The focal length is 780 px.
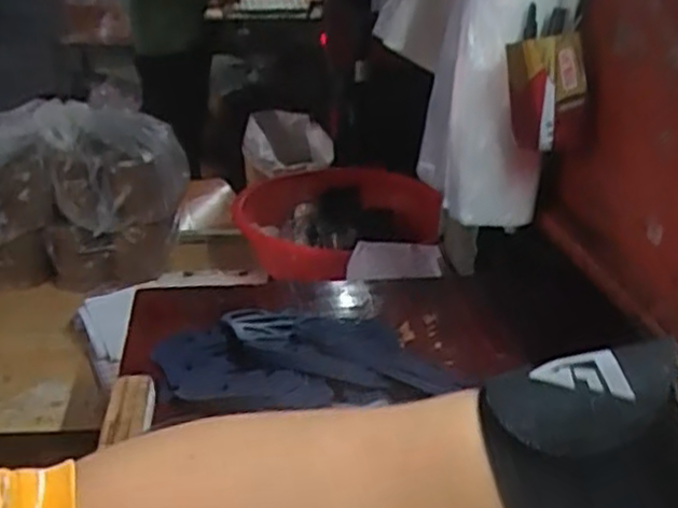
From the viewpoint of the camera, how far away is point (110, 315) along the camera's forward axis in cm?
114.2

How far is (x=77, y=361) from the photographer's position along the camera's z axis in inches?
47.11

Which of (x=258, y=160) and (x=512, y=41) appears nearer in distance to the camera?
(x=512, y=41)

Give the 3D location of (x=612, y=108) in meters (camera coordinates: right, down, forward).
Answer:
(0.250, -0.133, 0.708)

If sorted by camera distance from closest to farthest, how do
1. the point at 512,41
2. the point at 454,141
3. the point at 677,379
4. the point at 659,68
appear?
1. the point at 677,379
2. the point at 659,68
3. the point at 512,41
4. the point at 454,141

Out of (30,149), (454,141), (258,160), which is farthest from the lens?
(258,160)

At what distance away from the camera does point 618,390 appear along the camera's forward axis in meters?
0.20

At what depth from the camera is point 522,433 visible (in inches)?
8.15

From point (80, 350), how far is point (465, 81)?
2.415ft

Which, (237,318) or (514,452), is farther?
(237,318)

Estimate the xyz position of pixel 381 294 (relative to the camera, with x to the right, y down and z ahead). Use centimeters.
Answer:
(5.2, 5.0, 95.9)

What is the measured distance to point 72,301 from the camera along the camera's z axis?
1.30 m

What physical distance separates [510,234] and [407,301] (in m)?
0.15

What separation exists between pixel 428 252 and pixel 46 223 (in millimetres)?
660

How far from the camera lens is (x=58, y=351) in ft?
3.97

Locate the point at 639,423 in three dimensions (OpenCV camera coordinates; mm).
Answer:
(75, 43, 194)

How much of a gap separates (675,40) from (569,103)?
0.13 metres

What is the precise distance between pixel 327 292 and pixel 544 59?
0.37 metres

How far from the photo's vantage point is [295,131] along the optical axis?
9.604ft

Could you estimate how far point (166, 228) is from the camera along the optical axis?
4.485 ft

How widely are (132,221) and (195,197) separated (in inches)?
39.00

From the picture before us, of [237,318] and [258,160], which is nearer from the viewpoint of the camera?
[237,318]

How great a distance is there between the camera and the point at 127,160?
130.6 centimetres
